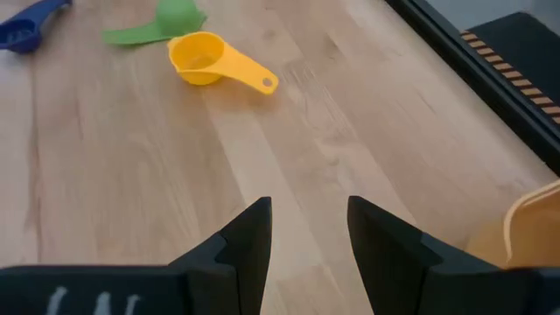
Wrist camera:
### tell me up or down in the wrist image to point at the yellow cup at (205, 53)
Up.

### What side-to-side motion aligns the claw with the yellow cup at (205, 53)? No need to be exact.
106mm left.

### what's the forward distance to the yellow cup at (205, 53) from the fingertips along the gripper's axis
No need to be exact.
278mm.

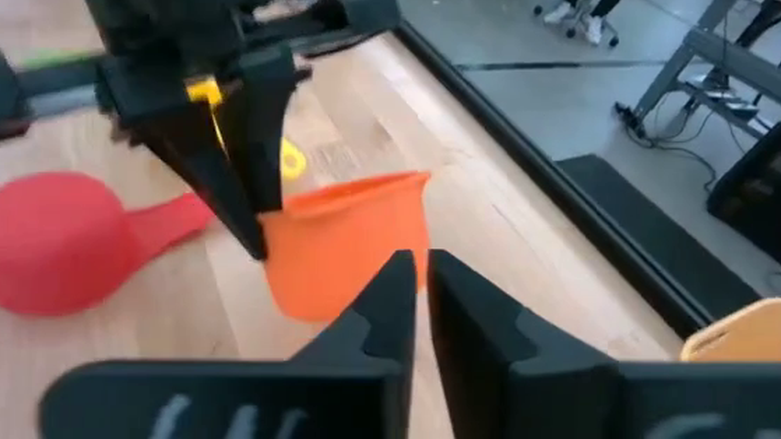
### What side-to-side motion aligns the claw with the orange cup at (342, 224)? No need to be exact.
23mm left.

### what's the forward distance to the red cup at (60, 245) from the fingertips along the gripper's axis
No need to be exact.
105mm.

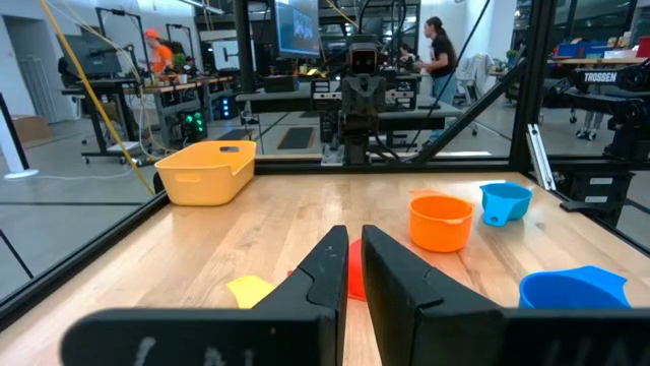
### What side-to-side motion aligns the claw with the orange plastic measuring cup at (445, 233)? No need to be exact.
138mm right.

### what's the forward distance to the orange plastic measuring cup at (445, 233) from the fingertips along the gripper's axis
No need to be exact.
277mm.

